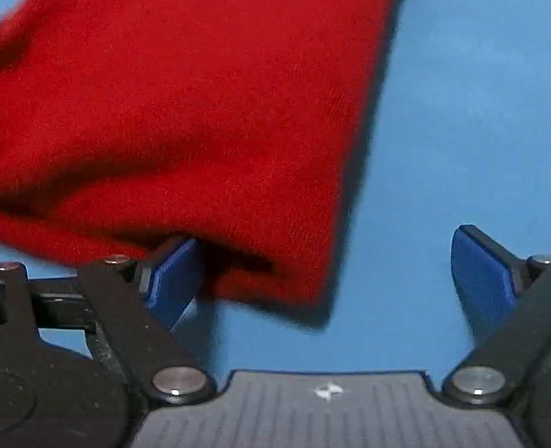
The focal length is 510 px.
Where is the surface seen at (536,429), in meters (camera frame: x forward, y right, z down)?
(0.054, 0.031, 0.027)

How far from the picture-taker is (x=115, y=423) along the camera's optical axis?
59 millimetres

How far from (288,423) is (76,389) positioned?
0.095ft

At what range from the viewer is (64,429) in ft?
0.187

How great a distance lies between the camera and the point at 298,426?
0.061 m

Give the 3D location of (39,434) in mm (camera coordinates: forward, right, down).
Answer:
(56, -30, 27)

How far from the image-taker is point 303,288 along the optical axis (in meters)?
0.140

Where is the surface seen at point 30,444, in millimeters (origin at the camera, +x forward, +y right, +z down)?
(54, -31, 28)

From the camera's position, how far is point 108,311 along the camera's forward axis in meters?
0.086

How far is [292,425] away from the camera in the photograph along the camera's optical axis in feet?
0.201

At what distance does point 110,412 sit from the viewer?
0.198 feet

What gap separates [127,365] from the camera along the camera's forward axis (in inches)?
2.88

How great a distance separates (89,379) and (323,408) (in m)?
0.032

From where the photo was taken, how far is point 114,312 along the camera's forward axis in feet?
0.281
